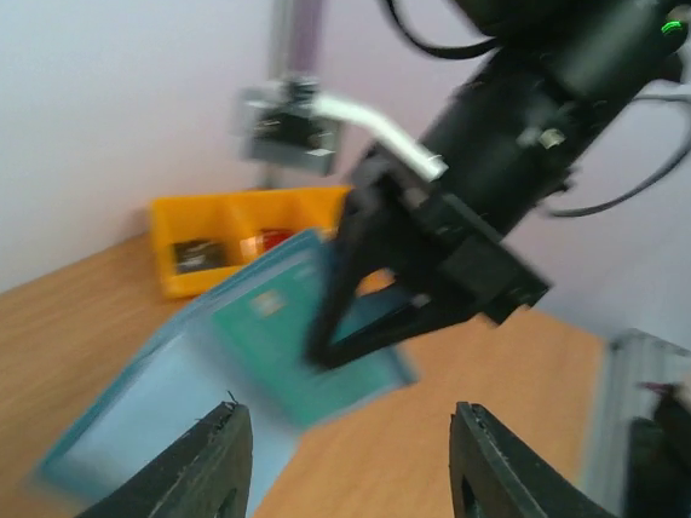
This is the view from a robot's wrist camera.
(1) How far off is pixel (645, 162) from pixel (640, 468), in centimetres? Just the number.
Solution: 39.9
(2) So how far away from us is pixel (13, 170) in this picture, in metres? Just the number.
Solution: 0.562
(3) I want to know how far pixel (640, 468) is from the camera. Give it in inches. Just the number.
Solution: 20.4
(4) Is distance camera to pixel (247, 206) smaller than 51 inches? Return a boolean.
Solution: true
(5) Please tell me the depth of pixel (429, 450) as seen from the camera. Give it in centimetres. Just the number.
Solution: 51.2
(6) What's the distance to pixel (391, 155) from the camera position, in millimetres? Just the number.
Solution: 206
